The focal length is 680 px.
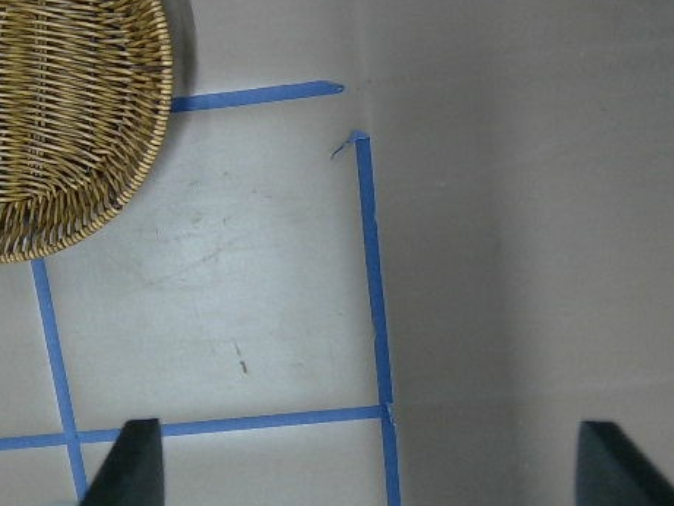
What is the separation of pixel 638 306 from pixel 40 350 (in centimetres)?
42.6

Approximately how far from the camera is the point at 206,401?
1.648 feet

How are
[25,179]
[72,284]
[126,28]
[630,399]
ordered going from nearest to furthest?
[126,28], [25,179], [72,284], [630,399]

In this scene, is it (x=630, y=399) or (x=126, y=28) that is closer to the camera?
(x=126, y=28)

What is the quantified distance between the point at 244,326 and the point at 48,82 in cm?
21.1

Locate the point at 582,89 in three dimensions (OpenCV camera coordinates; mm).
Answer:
(160, -107, 448)

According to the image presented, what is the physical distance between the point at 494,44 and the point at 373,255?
0.161m

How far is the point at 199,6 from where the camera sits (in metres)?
0.430

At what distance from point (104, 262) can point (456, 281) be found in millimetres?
247

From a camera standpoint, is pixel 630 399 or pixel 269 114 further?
pixel 630 399

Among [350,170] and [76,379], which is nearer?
[350,170]

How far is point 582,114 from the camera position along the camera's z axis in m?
0.453

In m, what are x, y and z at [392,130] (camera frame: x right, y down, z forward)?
(0.037, -0.081, 0.453)

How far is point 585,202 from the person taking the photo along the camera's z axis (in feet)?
1.537

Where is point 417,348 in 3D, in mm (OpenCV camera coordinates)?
(57, 68, 494)

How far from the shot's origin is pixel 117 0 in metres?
0.416

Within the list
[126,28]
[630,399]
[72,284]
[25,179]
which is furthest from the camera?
[630,399]

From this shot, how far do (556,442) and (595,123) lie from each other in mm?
233

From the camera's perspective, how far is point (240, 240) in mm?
471

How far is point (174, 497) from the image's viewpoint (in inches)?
20.53

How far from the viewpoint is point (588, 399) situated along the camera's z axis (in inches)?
19.98

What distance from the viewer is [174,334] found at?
19.23 inches

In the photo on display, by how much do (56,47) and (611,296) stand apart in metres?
0.411
